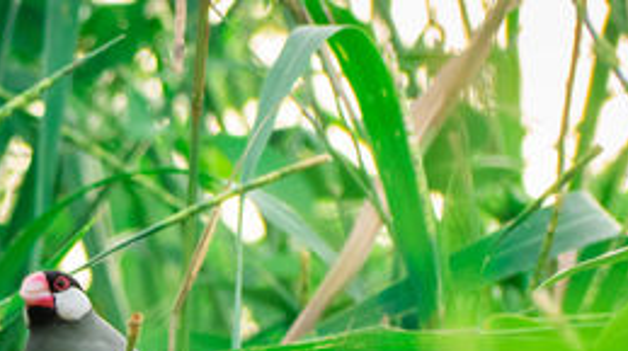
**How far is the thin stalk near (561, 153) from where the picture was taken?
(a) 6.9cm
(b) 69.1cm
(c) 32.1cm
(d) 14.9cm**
b

